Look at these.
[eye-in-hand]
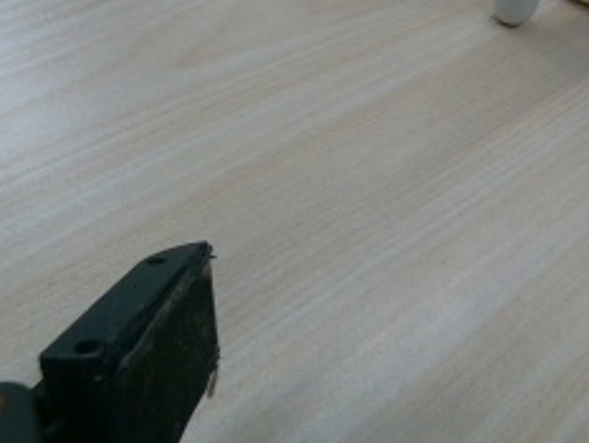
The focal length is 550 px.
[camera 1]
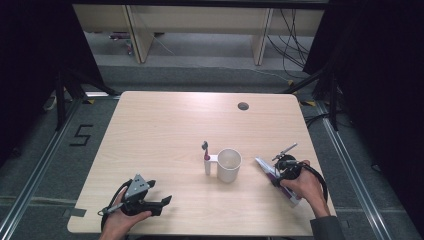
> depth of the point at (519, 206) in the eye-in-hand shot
roughly 157 mm
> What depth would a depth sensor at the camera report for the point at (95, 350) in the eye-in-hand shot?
roughly 67 mm
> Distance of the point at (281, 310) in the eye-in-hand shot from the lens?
roughly 140 mm
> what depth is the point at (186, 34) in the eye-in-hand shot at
roughly 210 mm
